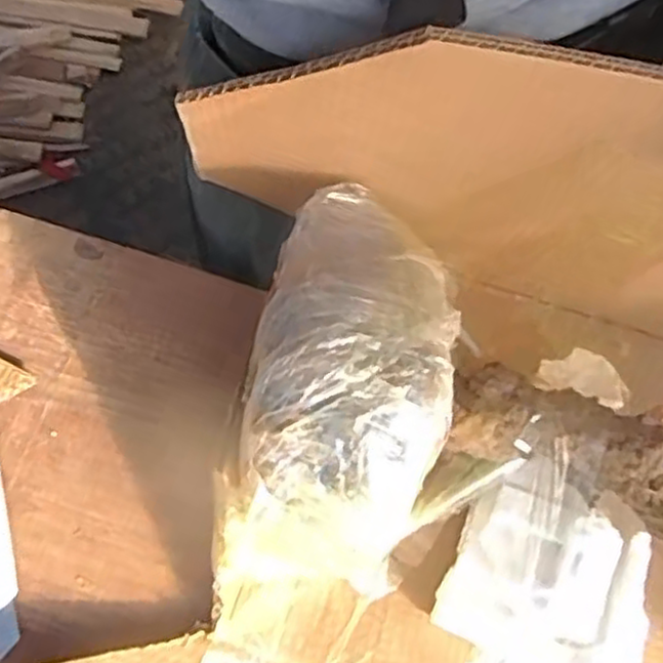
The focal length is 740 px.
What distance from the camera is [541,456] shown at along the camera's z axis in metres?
0.481

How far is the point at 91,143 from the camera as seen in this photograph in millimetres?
1383

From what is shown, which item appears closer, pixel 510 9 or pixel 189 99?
pixel 510 9

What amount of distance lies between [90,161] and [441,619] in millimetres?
1147

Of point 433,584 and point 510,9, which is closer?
point 510,9

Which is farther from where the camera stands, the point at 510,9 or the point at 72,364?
the point at 72,364

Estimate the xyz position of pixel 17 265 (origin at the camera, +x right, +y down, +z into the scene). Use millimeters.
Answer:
(-263, -55, 585)

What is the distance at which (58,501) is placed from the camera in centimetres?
51.7

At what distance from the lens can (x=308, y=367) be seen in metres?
0.381

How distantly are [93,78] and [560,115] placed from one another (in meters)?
1.287

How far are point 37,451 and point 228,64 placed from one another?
1.018ft

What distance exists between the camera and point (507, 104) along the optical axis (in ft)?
1.194

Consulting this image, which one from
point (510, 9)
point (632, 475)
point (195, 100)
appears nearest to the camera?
point (510, 9)

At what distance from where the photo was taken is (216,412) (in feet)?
1.812

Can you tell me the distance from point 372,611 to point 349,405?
218mm

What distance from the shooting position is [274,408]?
0.382 m

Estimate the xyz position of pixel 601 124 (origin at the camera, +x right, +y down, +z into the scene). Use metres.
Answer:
(0.122, -0.096, 0.364)

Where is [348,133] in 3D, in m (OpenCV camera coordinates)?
(0.008, -0.112, 0.422)

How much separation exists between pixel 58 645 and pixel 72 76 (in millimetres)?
1231

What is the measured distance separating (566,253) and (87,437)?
1.206ft

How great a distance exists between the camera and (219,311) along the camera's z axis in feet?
1.937

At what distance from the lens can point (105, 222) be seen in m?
1.319

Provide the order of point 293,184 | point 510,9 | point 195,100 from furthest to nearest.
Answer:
1. point 293,184
2. point 195,100
3. point 510,9
